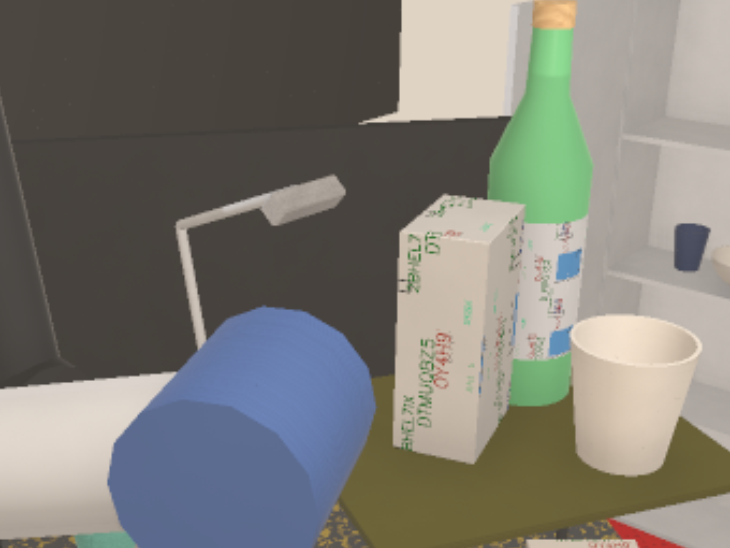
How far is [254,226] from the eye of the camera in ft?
4.321

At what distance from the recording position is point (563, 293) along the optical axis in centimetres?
83.5

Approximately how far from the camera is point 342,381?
0.505m

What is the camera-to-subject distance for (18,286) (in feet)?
3.647

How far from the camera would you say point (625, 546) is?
0.882 m

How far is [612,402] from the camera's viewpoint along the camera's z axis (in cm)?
74.2
